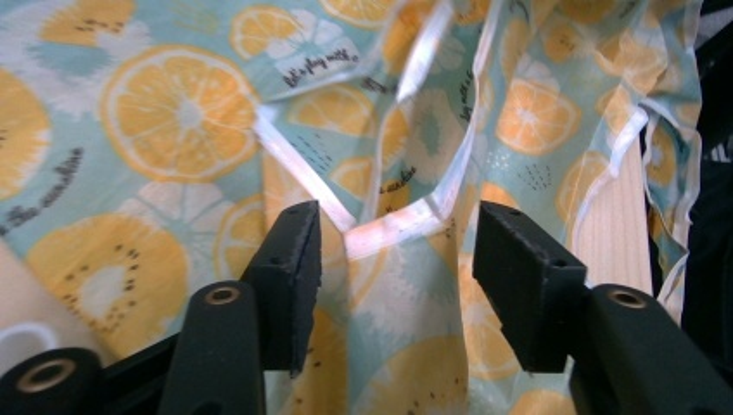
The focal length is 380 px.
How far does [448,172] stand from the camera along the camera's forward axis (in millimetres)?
147

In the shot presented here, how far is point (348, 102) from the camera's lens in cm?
16.3

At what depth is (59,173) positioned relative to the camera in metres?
0.121

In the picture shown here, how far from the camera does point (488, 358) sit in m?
0.132

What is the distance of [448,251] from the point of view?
138 mm

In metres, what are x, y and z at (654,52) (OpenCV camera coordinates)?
(0.164, -0.088, 0.212)

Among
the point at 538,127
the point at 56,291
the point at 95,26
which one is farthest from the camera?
the point at 538,127

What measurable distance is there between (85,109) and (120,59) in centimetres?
2.2

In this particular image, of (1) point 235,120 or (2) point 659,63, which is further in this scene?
(2) point 659,63

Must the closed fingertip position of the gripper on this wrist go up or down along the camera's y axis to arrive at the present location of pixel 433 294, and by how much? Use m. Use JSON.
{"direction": "down", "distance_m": 0.024}

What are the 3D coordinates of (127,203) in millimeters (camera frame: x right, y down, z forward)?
(-80, -2, 124)

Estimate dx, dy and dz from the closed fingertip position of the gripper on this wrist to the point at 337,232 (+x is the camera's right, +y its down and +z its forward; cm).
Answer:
(-2.0, 0.2, 2.8)

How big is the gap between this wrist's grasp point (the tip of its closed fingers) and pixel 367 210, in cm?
3.9

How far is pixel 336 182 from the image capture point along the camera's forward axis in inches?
5.91

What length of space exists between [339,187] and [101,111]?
87mm

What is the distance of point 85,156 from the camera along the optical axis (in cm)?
12.4

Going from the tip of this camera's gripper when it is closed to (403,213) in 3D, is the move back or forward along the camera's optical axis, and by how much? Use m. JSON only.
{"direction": "forward", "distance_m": 0.031}

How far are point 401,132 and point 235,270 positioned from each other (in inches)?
3.53

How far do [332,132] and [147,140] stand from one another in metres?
0.068

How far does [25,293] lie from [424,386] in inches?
5.02

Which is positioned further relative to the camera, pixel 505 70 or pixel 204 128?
pixel 505 70

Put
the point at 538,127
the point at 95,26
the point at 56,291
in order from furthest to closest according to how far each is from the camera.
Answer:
the point at 538,127, the point at 95,26, the point at 56,291

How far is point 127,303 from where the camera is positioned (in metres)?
0.116

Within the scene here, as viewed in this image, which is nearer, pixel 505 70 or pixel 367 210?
pixel 367 210

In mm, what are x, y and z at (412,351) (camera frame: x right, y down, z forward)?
(16, 51, 133)

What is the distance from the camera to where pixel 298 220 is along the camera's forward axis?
9.3 cm

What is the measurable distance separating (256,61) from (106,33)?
5.3 centimetres
